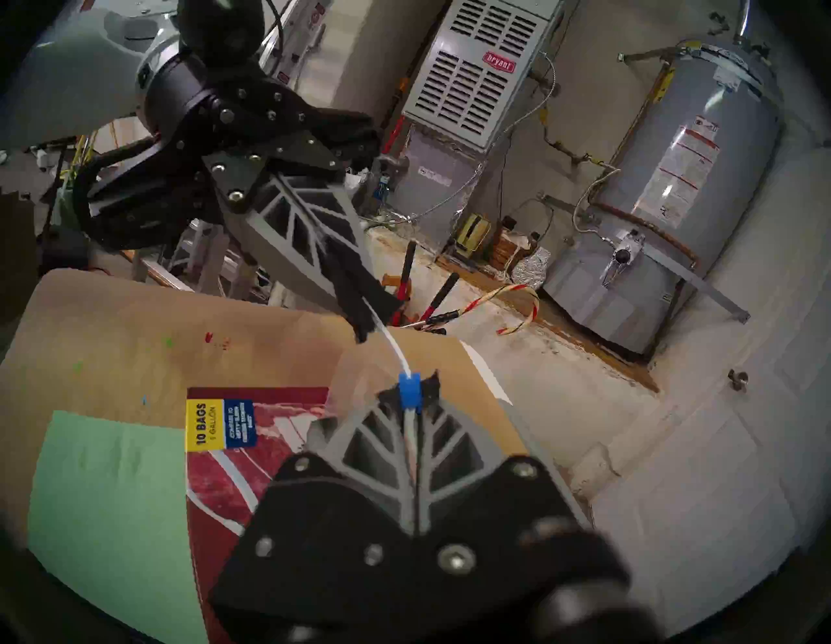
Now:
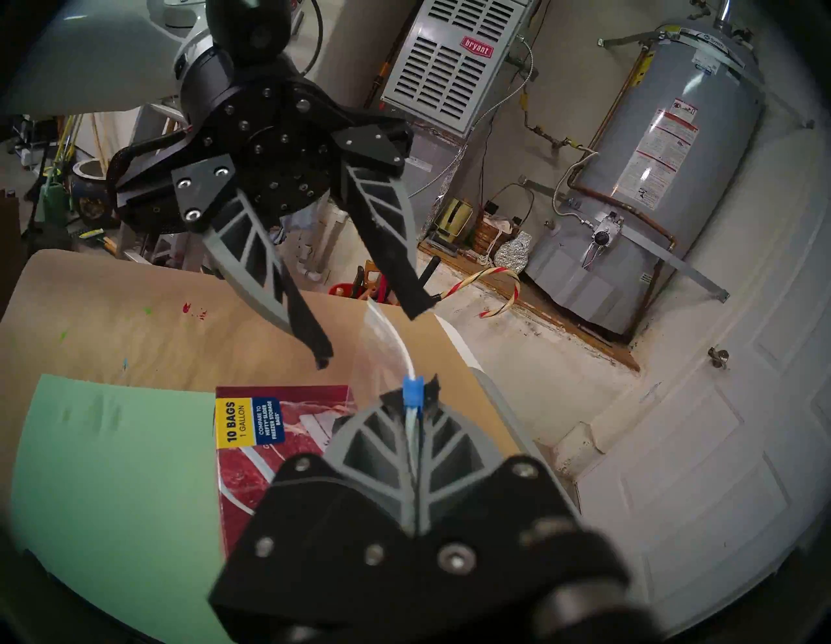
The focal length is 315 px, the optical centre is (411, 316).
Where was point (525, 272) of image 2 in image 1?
[543, 288]
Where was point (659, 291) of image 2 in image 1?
[679, 311]
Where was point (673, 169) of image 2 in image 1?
[695, 187]
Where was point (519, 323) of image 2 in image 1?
[537, 341]
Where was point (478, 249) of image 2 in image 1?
[496, 265]
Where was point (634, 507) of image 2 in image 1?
[649, 531]
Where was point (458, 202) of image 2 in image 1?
[476, 217]
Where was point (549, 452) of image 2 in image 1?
[565, 472]
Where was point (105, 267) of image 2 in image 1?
[122, 294]
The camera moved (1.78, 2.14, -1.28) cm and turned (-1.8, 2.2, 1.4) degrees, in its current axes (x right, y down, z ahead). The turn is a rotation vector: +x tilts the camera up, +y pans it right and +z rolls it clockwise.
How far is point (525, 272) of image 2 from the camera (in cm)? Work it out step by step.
Match in image 1: (543, 288)
Lens distortion: small
With the camera's turn undone = (543, 288) rotated by (1.8, -2.2, -1.4) degrees = (529, 275)
Shift in x = 529 - 525 = 4 px, too small to triangulate
Depth by eye ~ 155.1 cm
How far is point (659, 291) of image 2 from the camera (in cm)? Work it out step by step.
Match in image 1: (679, 311)
Lens distortion: too large to triangulate
Depth by eye ~ 137.9 cm
